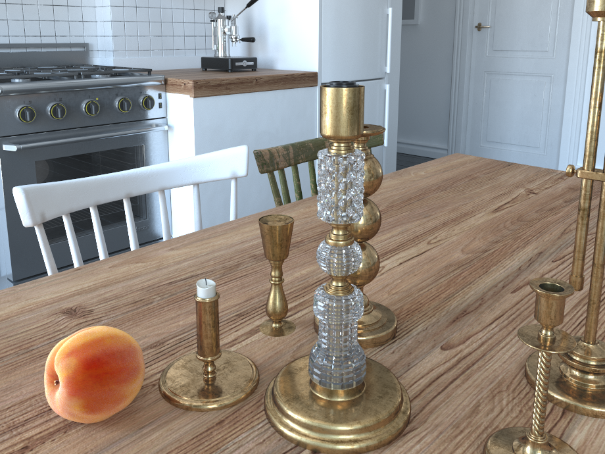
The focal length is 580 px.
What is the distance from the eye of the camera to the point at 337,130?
478 mm

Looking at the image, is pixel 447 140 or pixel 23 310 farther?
pixel 447 140

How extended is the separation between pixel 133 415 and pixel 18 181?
177cm

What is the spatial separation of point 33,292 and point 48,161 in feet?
4.91

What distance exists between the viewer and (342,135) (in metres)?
0.48

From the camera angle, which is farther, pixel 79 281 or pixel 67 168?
pixel 67 168

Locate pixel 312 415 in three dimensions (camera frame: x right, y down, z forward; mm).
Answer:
(9, 163, 530)

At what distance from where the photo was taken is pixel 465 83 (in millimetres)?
4686

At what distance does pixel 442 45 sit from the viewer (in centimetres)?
475

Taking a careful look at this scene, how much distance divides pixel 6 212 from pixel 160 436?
181 centimetres

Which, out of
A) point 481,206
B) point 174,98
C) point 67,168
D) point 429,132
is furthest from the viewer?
point 429,132

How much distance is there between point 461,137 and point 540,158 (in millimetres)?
642

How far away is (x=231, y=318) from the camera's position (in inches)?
29.1

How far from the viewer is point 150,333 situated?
0.70 m

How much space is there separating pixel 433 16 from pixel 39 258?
3.80 m

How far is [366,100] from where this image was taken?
10.4 feet

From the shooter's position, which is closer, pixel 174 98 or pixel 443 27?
pixel 174 98

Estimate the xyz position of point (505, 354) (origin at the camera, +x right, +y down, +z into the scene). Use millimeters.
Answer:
(225, 140, 668)

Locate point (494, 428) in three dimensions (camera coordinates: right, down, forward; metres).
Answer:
(0.17, 0.18, 0.55)

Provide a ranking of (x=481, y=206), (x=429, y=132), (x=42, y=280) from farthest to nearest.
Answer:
1. (x=429, y=132)
2. (x=481, y=206)
3. (x=42, y=280)

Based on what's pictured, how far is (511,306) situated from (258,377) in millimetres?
362

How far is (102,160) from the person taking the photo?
2.30 metres

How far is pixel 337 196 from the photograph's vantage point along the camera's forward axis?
494 mm
